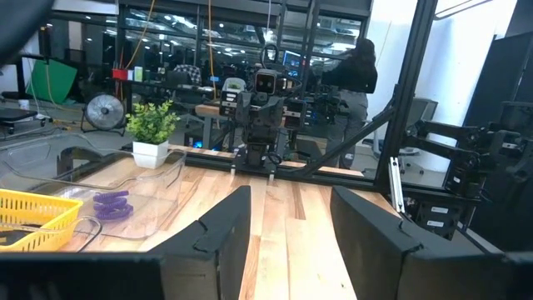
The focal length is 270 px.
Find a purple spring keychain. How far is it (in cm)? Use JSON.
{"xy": [113, 208], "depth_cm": 47.3}
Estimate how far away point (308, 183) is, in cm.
77.3
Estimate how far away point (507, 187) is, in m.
2.276
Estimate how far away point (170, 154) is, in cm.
79.3
